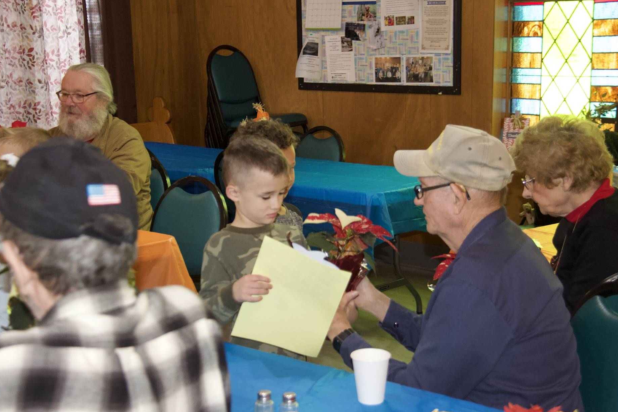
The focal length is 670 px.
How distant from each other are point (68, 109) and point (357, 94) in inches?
101

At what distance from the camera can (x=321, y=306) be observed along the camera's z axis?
1.50 m

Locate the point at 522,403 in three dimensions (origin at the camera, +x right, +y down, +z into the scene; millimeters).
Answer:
(457, 424, 1431)

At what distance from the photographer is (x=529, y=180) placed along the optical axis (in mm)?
2289

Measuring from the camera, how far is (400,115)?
16.9 ft

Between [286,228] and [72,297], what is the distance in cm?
125

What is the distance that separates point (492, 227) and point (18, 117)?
467 cm

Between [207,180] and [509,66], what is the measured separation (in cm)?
266

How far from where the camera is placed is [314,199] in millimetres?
3948

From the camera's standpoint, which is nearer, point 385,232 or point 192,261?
point 385,232

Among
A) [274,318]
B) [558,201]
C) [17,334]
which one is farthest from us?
[558,201]

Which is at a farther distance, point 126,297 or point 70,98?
point 70,98

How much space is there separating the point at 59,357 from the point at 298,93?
5.13 m

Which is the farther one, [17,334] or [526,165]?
[526,165]

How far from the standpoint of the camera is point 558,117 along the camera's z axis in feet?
7.62

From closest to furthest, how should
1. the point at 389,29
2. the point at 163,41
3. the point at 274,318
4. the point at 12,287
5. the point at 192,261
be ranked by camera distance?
the point at 12,287 < the point at 274,318 < the point at 192,261 < the point at 389,29 < the point at 163,41

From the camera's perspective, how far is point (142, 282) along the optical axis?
8.85 ft

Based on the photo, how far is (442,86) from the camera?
4875mm

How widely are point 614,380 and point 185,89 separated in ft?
18.3

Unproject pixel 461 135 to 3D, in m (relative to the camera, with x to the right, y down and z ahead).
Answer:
(0.36, -0.17, 1.58)

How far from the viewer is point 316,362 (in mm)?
3423

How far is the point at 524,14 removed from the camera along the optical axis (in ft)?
15.1

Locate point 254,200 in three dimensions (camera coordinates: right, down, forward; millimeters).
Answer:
(-155, -15, 1915)
